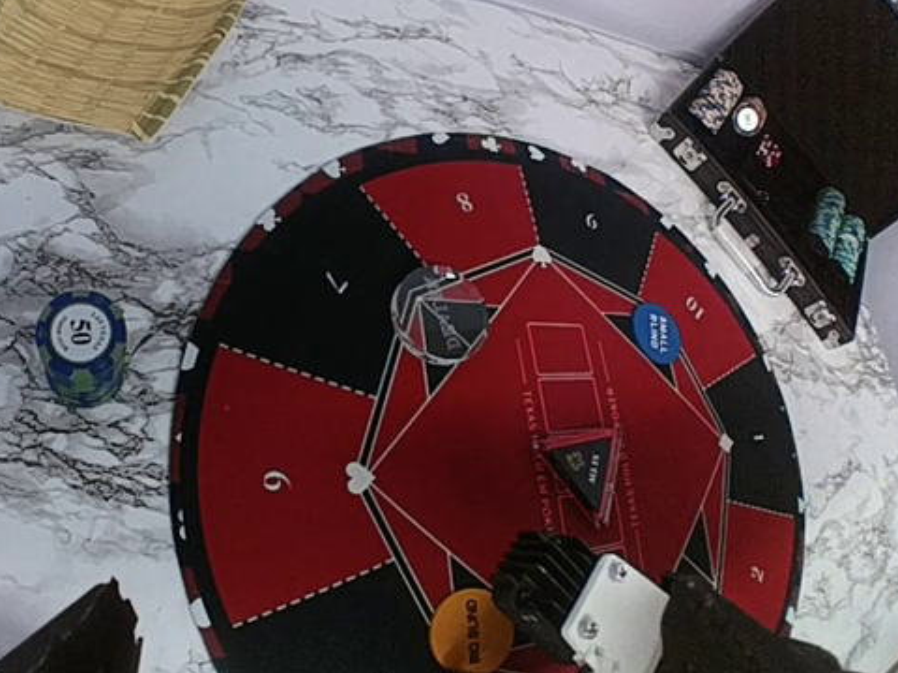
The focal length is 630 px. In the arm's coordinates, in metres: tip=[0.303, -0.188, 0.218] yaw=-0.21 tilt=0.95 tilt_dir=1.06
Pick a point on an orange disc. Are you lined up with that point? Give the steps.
Orange disc: at (468, 629)
Going straight down, the gripper lands at: (228, 596)
Gap right in the picture ≈ 0.123 m
Gap up in the picture ≈ -0.017 m
Picture right, in the arm's axes = (cos(yaw), sin(yaw)) = (cos(-0.21), sin(-0.21)) = (0.978, -0.208)
Picture up, in the arm's axes = (-sin(yaw), cos(yaw)) = (0.208, 0.978)
Move = gap right × picture right + gap up × picture up = 0.123 × (0.978, -0.208) + (-0.017) × (0.208, 0.978) = (0.117, -0.042) m
New position = tip + move = (0.303, -0.188) + (0.117, -0.042) = (0.420, -0.230) m
Distance to move = √(0.117² + (-0.042)²) = 0.124 m
Lined up (within 0.02 m)? 0.124 ≥ 0.02, so no
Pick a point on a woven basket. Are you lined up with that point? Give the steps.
Woven basket: at (107, 14)
Going straight down, the gripper lands at: (228, 596)
Gap right in the picture ≈ -0.127 m
Gap up in the picture ≈ 0.348 m
Picture right, in the arm's axes = (cos(yaw), sin(yaw)) = (cos(-0.21), sin(-0.21)) = (0.978, -0.208)
Picture up, in the arm's axes = (-sin(yaw), cos(yaw)) = (0.208, 0.978)
Move = gap right × picture right + gap up × picture up = -0.127 × (0.978, -0.208) + 0.348 × (0.208, 0.978) = (-0.052, 0.367) m
New position = tip + move = (0.303, -0.188) + (-0.052, 0.367) = (0.251, 0.179) m
Distance to move = √((-0.052)² + 0.367²) = 0.371 m
Lined up (within 0.02 m)? 0.371 ≥ 0.02, so no
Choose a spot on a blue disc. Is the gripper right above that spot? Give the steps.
Blue disc: at (655, 331)
Going straight down, the gripper lands at: (228, 596)
Gap right in the picture ≈ 0.291 m
Gap up in the picture ≈ 0.176 m
Picture right, in the arm's axes = (cos(yaw), sin(yaw)) = (cos(-0.21), sin(-0.21)) = (0.978, -0.208)
Picture up, in the arm's axes = (-sin(yaw), cos(yaw)) = (0.208, 0.978)
Move = gap right × picture right + gap up × picture up = 0.291 × (0.978, -0.208) + 0.176 × (0.208, 0.978) = (0.321, 0.112) m
New position = tip + move = (0.303, -0.188) + (0.321, 0.112) = (0.624, -0.076) m
Distance to move = √(0.321² + 0.112²) = 0.340 m
Lined up (within 0.02 m)? 0.340 ≥ 0.02, so no
